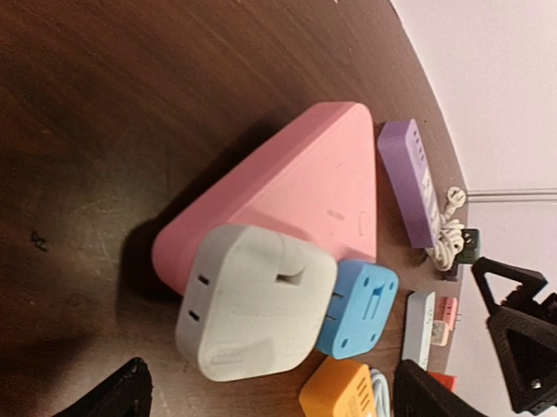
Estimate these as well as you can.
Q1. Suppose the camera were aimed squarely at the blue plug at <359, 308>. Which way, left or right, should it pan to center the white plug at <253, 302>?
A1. left

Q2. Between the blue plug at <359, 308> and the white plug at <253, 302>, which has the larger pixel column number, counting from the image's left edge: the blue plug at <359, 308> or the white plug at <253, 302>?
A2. the blue plug

